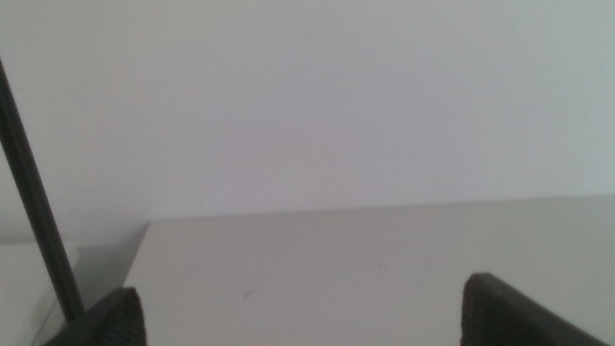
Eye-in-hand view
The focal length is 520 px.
Q1. What's the camera's distance to pixel <364, 288>? Round it. Write numbers in words.
A1. twenty-two inches

Q2. Could you estimate how much farther the bench at <384, 279> is from the camera than the thin dark rod at <17, 150>? Round it. Write numbers in words.
A2. seven inches

Q3. Taking pixel <22, 130> as the closer one, how much farther is pixel <236, 20>? Round it. Write numbers in words.
A3. seven inches

Q4. Say how far pixel <252, 218> is from the thin dark rod at <17, 150>. Round it. Write numbers in words.
A4. fourteen inches

Q5. How far away does pixel <252, 218> sit from the point where this was shot? Round it. Write numbers in words.
A5. twenty-eight inches

Q6. I'd like the distance from the camera to pixel <201, 235>. Round it. Write numbers in words.
A6. twenty-seven inches

